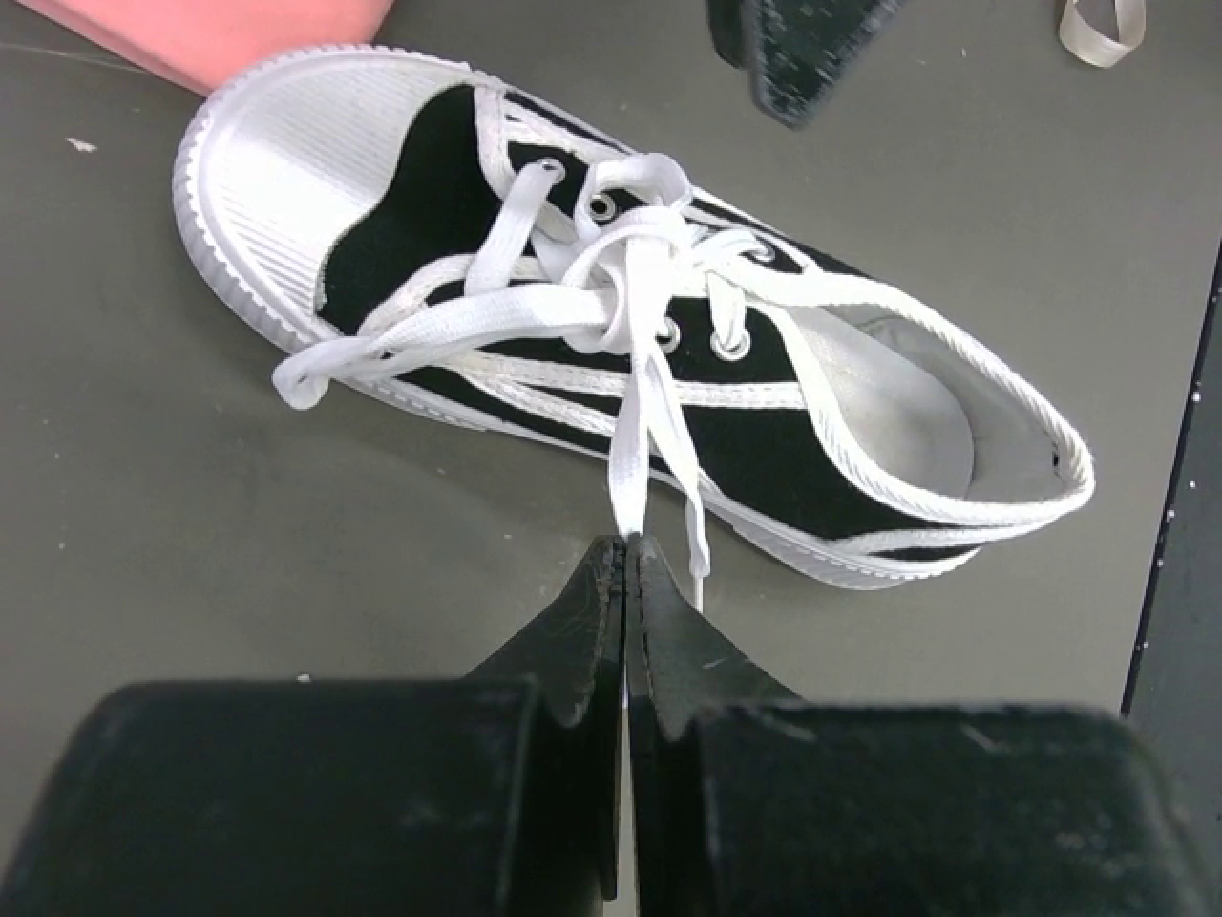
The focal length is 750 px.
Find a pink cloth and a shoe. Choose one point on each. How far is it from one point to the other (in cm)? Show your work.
Pink cloth: pixel (193, 42), depth: about 19.7 cm
Shoe: pixel (451, 249), depth: about 18.2 cm
Gap in the image plane: about 9.4 cm
Depth gap = 19.7 - 18.2 = 1.5 cm
Total distance = sqrt(gap in the image plane^2 + depth gap^2) = sqrt(9.4^2 + 1.5^2) = 9.5 cm
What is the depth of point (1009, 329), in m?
0.291
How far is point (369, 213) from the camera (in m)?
0.184
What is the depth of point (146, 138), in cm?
20.2
